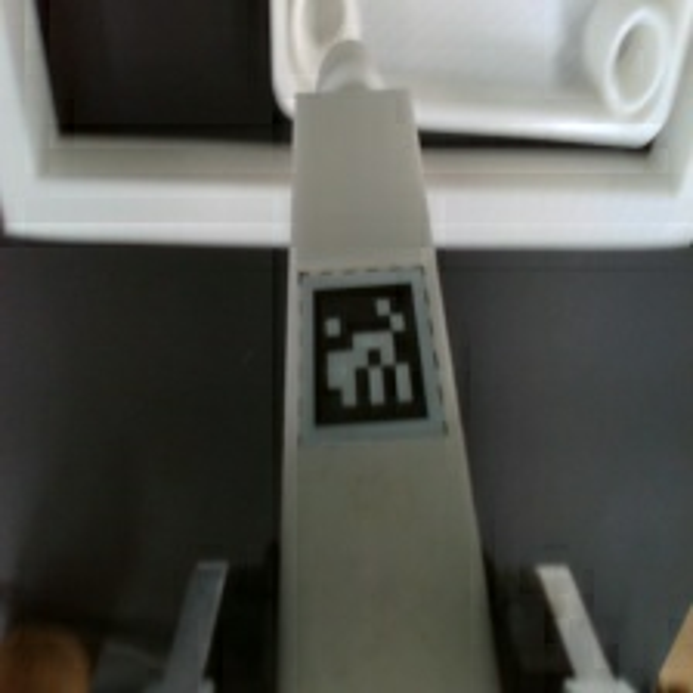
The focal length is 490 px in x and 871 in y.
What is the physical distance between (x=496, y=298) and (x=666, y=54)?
0.409 ft

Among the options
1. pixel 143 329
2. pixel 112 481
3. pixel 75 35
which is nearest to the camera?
pixel 75 35

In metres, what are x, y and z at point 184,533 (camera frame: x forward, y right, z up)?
(0.393, -0.134, -0.087)

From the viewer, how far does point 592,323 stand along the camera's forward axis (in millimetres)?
355

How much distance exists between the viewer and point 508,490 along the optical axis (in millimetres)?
408

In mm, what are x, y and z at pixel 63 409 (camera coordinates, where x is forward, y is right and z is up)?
(339, -199, -27)

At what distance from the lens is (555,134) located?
0.269 meters

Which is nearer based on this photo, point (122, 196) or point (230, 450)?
point (122, 196)

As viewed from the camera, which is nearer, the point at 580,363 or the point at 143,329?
the point at 143,329

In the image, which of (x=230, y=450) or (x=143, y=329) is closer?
(x=143, y=329)

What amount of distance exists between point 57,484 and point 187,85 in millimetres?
209

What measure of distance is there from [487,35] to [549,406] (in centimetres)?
18.1

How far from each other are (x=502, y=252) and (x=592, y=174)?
0.059m

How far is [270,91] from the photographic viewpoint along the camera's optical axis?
0.900ft

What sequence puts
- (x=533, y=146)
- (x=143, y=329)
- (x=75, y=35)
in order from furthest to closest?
(x=143, y=329) > (x=533, y=146) > (x=75, y=35)

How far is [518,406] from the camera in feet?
1.233

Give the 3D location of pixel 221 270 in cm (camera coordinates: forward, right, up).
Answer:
(31.3, -8.3, 2.5)

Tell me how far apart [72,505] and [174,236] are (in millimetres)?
184

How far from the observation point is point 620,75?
0.894ft

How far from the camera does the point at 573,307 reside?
0.348 meters

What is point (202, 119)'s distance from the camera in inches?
10.91

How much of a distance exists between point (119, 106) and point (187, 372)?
11.0 centimetres

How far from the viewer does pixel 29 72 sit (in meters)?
0.243
